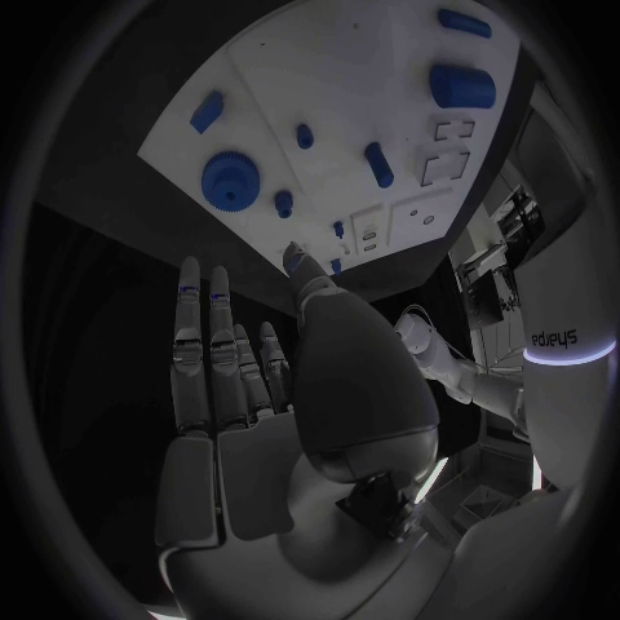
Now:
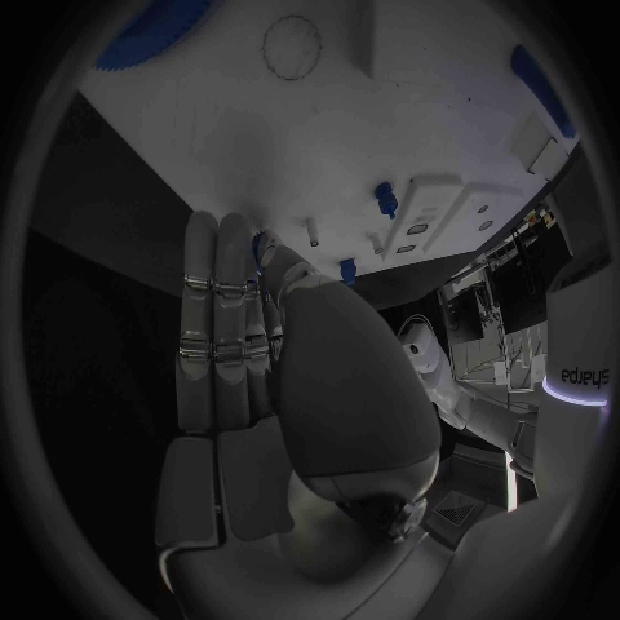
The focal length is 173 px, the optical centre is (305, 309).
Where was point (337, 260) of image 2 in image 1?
[329, 260]
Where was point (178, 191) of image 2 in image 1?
[245, 241]
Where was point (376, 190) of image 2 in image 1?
[333, 225]
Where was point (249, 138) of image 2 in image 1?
[273, 222]
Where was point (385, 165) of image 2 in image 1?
[332, 215]
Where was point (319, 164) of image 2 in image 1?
[302, 224]
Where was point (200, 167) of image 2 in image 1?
[255, 233]
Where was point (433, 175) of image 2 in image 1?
[362, 209]
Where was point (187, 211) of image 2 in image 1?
[248, 247]
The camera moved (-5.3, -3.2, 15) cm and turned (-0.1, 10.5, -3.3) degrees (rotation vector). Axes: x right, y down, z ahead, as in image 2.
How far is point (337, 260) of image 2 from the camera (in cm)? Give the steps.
Match in image 1: (329, 260)
Lens distortion: too large to triangulate
Depth ≈ 21.4 cm
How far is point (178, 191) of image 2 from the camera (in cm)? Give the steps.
Match in image 1: (245, 241)
Lens distortion: too large to triangulate
Depth ≈ 8.3 cm
